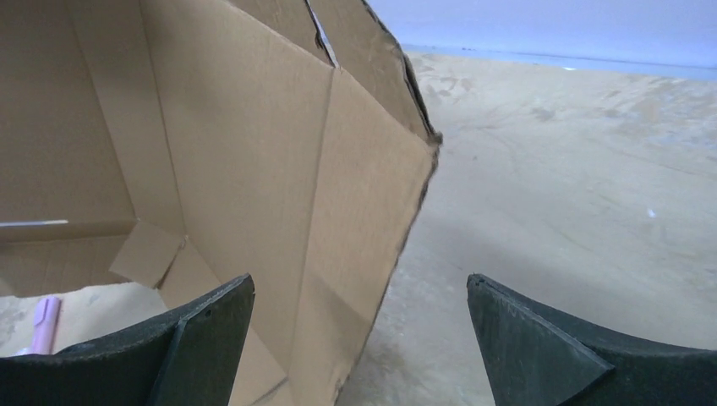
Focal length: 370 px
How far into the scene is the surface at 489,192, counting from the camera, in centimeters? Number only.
32.6
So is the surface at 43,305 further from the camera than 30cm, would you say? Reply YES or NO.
YES
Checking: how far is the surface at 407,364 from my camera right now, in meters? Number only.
0.268
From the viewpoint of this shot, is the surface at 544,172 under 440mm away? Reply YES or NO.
YES
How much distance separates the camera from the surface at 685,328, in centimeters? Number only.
21.5
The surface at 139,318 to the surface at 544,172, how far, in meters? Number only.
0.453
